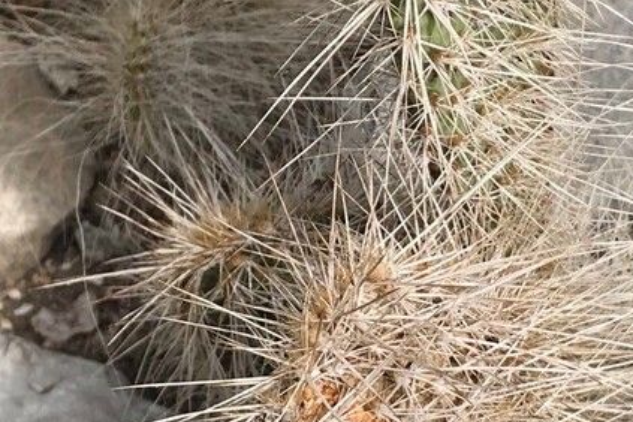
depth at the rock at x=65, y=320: 25 in
